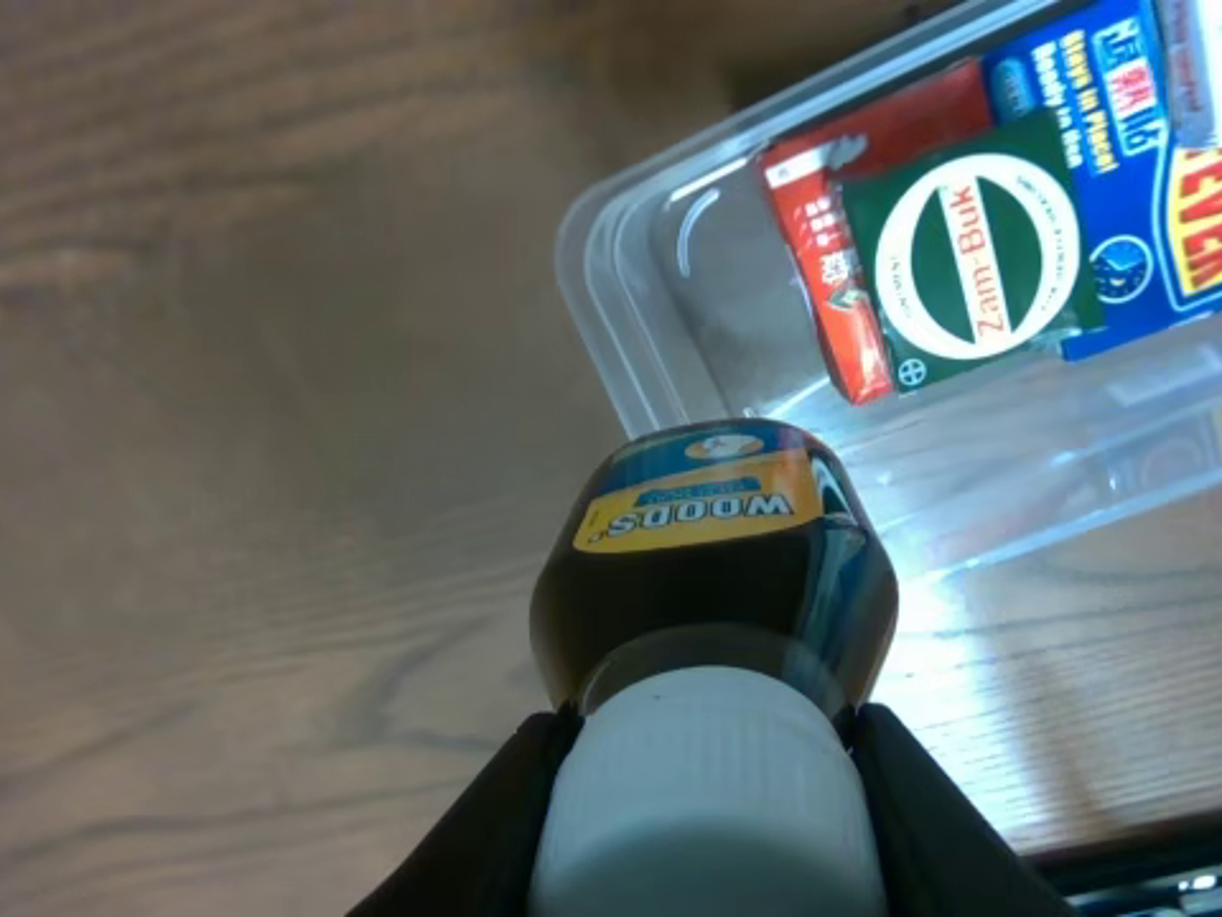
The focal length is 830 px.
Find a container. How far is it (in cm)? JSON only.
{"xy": [1039, 447], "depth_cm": 31.5}
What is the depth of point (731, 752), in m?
0.070
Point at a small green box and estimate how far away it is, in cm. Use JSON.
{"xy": [966, 227], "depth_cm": 22.7}
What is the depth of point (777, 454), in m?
0.126
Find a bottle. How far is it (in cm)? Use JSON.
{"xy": [716, 597], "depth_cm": 9.3}
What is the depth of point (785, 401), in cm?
31.2
